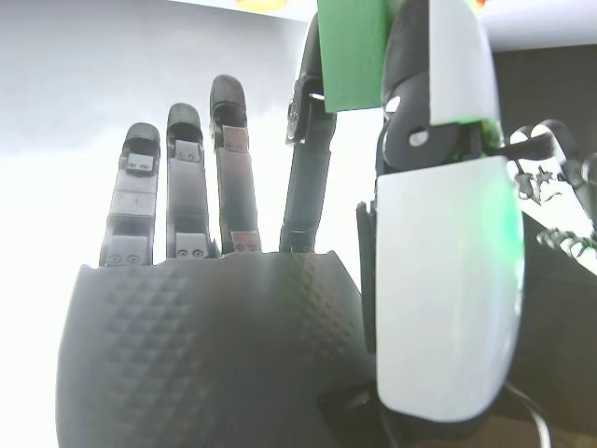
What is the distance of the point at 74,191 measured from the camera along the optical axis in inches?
11.31

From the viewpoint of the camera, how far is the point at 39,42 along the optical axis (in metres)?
0.237

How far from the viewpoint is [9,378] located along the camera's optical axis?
0.303m

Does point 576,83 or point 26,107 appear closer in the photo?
point 26,107

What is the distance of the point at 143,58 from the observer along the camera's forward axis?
0.282 metres

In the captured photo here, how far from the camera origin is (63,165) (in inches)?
10.85

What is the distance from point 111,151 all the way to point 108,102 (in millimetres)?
47

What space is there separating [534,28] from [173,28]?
42.6 cm

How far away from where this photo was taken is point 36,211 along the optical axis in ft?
0.905

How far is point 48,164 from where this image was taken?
26.9 cm

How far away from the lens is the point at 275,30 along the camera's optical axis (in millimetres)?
341

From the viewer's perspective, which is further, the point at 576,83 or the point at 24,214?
the point at 576,83

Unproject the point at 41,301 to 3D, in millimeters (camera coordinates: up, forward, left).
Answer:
(-64, 299, 272)

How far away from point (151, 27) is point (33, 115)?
136mm

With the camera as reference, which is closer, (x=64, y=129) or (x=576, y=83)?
(x=64, y=129)

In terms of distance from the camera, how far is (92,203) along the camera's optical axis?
0.982ft

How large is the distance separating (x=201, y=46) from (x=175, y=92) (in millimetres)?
56

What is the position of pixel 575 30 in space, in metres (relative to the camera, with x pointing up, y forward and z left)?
(0.267, 0.348, -0.350)

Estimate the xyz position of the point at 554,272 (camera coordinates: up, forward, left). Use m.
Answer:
(-0.076, 0.687, -0.613)

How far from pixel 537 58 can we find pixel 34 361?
2.873ft

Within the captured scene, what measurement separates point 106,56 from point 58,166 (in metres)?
0.114
